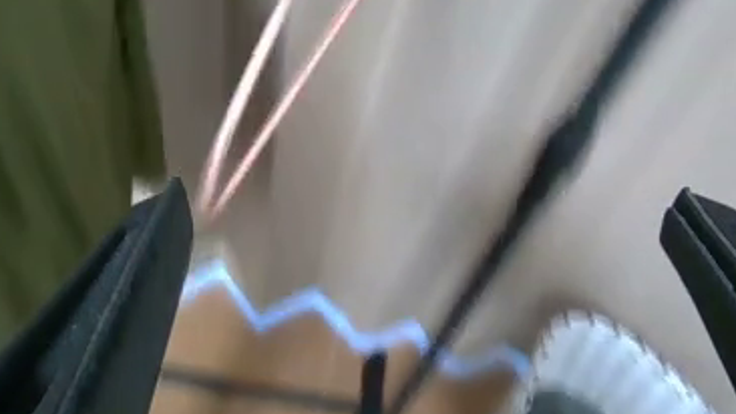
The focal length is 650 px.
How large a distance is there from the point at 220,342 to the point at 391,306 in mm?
308

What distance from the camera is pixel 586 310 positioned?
905 mm

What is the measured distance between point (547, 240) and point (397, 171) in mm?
241

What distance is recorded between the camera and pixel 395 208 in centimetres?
103.4

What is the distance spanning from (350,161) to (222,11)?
281mm

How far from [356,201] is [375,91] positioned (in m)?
0.234

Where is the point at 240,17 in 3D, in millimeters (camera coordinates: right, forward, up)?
(-147, 767, 220)

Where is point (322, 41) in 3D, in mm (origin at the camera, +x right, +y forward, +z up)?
(-53, 783, 196)

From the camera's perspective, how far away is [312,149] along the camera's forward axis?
934mm

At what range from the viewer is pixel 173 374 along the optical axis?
3.452ft

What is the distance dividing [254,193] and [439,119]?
1.078ft

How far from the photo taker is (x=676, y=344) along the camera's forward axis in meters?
0.816

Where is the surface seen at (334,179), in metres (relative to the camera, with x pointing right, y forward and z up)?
(-0.048, 0.983, 0.040)

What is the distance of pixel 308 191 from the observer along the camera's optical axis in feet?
3.313

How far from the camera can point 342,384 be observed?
3.598 feet

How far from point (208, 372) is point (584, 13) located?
30.67 inches

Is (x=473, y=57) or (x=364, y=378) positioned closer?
(x=473, y=57)

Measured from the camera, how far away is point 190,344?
1.084 metres

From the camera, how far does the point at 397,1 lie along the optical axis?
73.3 cm
